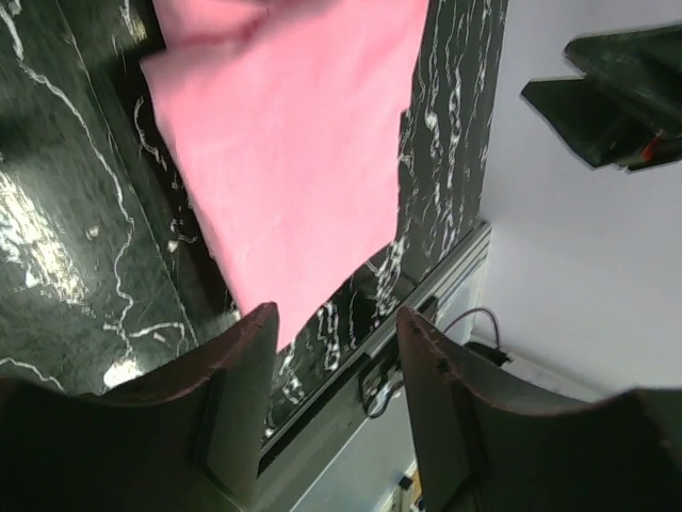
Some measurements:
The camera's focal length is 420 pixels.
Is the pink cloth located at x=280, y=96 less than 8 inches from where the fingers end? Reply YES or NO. YES
